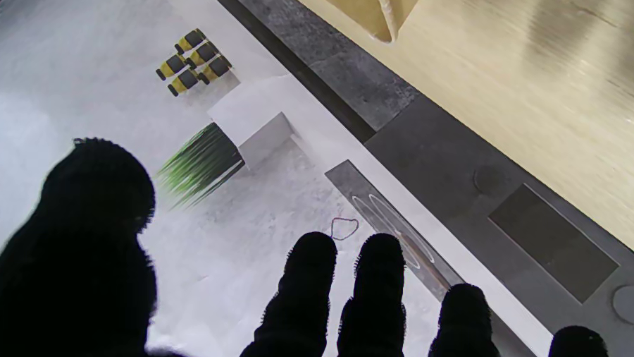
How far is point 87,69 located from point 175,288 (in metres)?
0.432

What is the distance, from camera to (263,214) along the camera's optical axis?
49.4 cm

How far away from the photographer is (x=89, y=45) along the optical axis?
2.276 ft

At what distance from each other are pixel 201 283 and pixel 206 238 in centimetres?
5.7

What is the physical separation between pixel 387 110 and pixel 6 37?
2.620 ft

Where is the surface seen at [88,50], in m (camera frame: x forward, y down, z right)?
(0.692, -0.227, -0.405)

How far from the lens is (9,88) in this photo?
73.5cm

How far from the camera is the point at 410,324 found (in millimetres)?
402

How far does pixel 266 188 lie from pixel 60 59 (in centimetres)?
50.6

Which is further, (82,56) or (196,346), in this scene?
(82,56)

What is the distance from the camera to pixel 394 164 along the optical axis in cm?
46.0

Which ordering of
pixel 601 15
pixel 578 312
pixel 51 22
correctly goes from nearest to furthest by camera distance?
pixel 601 15
pixel 578 312
pixel 51 22

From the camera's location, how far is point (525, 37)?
21.8cm

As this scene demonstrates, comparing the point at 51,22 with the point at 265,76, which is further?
the point at 51,22

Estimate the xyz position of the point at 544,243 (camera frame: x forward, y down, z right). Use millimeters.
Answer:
(394, 68, 238)

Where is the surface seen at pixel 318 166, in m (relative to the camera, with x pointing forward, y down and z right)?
(0.488, -0.015, 0.003)

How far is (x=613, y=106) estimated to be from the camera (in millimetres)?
206

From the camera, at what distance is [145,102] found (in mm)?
613

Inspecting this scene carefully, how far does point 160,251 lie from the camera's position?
529 mm

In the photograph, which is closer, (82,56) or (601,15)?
(601,15)

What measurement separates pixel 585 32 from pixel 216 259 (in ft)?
1.456

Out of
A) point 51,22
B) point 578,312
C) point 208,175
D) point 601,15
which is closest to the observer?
point 601,15

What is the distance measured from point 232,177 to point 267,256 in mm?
123
